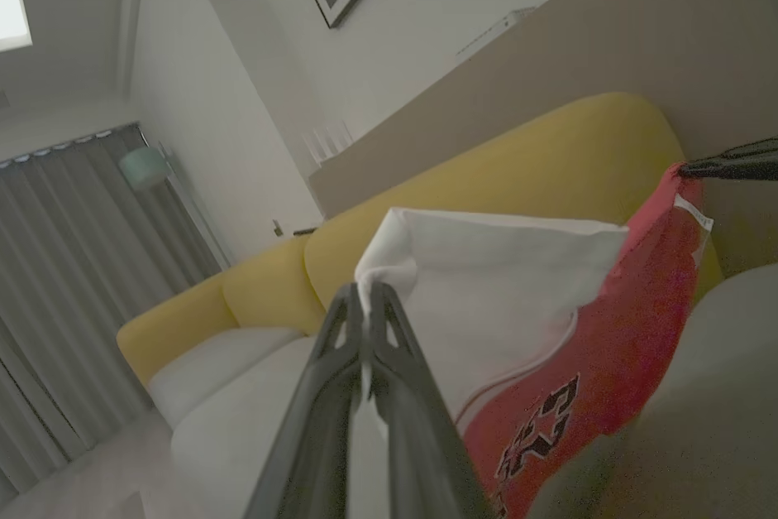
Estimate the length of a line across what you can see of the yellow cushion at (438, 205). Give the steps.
True span ≈ 105.1 cm
Edge pixels: (309, 241), (677, 141)
Span in the image = √((677 − 309)² + (241 − 141)²) = 381 px
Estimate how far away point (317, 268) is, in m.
1.421
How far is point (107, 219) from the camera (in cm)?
299.6
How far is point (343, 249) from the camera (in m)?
1.244
